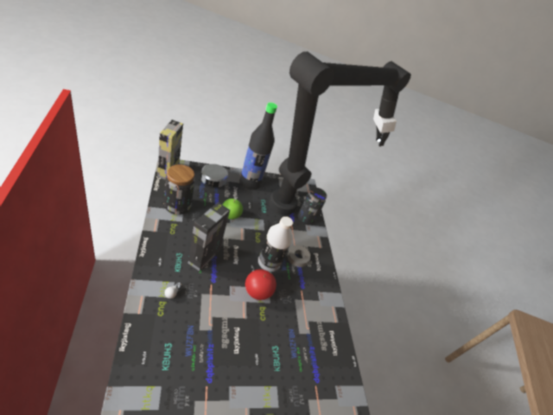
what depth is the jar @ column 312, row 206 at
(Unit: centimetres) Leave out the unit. 110.2
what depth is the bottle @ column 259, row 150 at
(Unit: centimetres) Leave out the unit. 109.5
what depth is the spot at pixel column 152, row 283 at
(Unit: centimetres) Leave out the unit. 88.4
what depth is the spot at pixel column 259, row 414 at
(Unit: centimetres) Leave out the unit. 74.6
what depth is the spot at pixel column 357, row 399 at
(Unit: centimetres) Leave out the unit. 82.1
